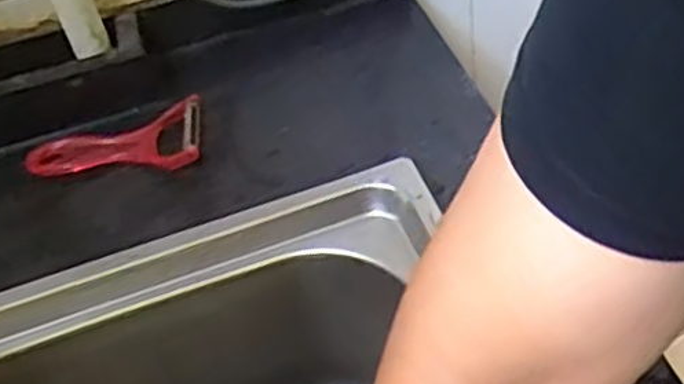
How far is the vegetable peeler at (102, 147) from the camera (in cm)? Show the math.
Edges: (27, 170), (199, 114)
True span ≈ 12.2 cm
Span in the image = sqrt((199 - 27)^2 + (170 - 114)^2) = 181 px
Focal length ≈ 840 px
Depth = focal length * true span / span in the image = 840 * 12.2 / 181 = 56.6 cm
